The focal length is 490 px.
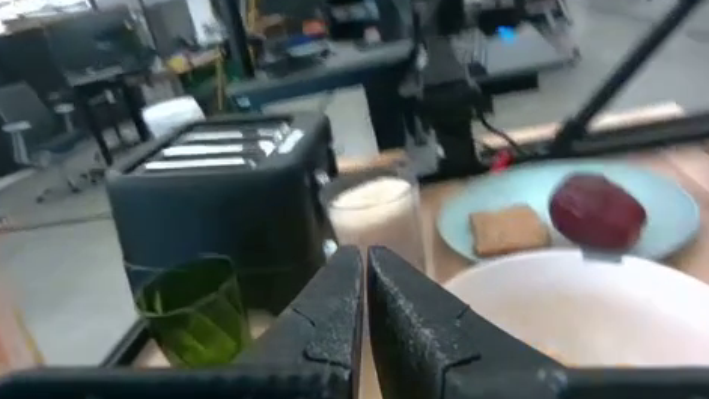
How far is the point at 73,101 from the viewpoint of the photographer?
475.3 cm

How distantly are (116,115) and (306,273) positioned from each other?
5297mm

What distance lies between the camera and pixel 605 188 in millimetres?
509

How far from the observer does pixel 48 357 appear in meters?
2.18

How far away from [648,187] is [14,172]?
5.76 m

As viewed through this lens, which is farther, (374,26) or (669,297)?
(374,26)

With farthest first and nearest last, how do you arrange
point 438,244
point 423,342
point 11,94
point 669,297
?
point 11,94 > point 438,244 > point 669,297 > point 423,342

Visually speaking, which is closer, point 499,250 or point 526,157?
point 499,250

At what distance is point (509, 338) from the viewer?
6.6 cm

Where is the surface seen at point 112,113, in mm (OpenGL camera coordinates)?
(-2614, 924, -5033)

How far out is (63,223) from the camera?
3.89 metres

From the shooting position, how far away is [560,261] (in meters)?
0.37

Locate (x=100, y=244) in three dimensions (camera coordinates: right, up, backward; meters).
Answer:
(-1.782, -0.317, -3.293)

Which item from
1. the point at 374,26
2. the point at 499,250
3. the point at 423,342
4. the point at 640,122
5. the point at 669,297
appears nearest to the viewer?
the point at 423,342

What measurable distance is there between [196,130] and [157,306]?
323 millimetres

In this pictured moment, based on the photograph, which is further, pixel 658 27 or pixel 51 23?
pixel 51 23

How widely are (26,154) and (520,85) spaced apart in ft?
15.96

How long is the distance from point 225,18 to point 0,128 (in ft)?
15.57

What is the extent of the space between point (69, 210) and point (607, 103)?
449.2cm

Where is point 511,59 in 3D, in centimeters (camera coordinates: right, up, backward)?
(38.7, 34.9, -123.0)

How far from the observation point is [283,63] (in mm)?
1281

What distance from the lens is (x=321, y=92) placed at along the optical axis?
3.918ft

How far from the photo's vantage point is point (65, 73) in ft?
15.72
